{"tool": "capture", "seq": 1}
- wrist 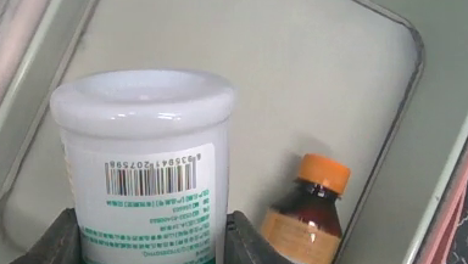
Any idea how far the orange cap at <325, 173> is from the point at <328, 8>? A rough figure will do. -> The distance is about 108 millimeters.
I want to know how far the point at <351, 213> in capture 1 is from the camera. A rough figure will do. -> Estimated at 347 millimeters.
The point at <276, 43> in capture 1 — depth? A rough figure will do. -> 342 millimeters, roughly.
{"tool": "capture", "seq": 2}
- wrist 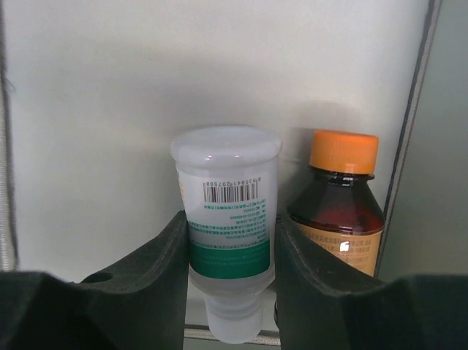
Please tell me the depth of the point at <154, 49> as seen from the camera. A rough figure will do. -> The camera is 152 millimeters from the point at <154, 49>.
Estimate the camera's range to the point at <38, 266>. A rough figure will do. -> The point at <38, 266> sits about 177 millimeters away.
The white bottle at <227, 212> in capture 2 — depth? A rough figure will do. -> 118 millimeters, roughly.
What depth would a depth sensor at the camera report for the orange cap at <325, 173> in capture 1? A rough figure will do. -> Approximately 313 millimeters.
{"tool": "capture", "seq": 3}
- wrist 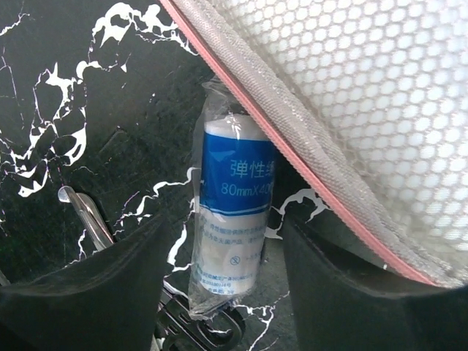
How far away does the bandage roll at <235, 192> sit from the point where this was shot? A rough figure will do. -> About 134 millimeters.
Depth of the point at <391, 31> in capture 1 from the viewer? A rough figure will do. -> That's 358 millimeters.
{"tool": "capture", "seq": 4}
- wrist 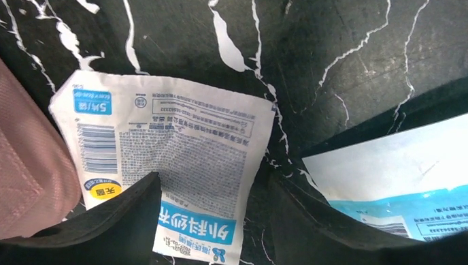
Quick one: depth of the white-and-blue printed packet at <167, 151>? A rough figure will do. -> 134 millimeters.
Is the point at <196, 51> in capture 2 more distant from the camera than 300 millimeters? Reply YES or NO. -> NO
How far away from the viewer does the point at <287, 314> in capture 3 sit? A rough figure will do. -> Roughly 177 millimeters.
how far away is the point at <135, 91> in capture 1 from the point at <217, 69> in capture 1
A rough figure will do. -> It's about 218 millimeters.
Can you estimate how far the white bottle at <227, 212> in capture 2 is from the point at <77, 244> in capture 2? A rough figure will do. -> approx 104 millimeters
